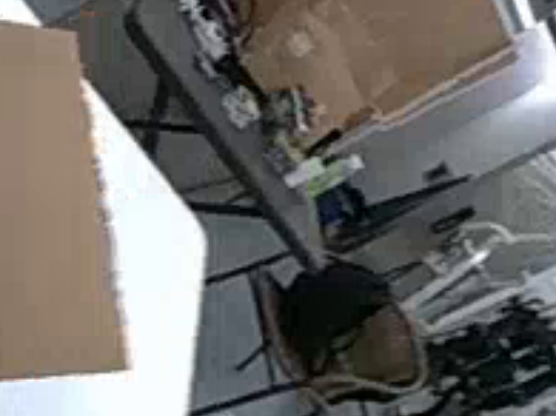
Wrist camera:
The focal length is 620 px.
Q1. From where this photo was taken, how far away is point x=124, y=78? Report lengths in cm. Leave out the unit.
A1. 194.8

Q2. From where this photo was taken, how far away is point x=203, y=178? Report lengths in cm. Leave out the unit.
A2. 236.9

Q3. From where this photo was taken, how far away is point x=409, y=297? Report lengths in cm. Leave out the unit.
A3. 357.7

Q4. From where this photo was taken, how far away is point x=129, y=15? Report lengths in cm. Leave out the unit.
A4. 122.5

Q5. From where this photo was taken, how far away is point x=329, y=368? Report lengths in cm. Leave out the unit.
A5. 214.1

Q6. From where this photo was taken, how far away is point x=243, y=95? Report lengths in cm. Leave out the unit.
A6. 147.7

